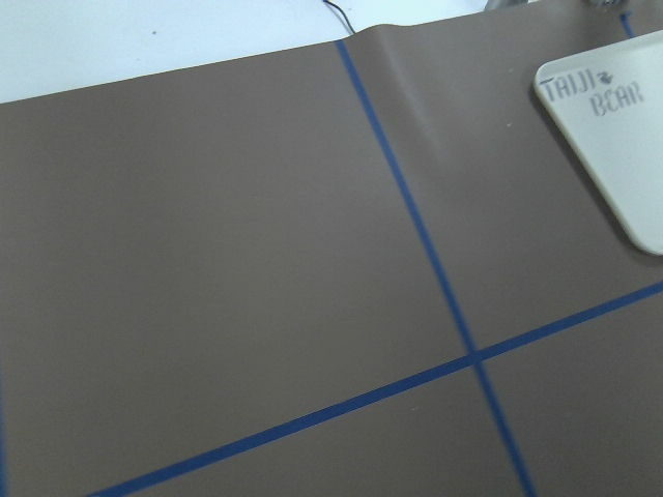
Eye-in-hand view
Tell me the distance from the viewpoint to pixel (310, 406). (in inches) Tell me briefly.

Pixel (310, 406) appears at a camera distance of 16.7 in.

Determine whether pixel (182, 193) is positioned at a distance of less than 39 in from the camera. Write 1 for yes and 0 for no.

1

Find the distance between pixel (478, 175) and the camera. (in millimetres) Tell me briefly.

The distance between the lens and pixel (478, 175) is 534 mm.

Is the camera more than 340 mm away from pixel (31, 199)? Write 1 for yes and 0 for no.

1

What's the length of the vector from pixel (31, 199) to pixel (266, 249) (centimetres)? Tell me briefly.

The 3D distance between pixel (31, 199) and pixel (266, 249) comes to 23.2 cm.

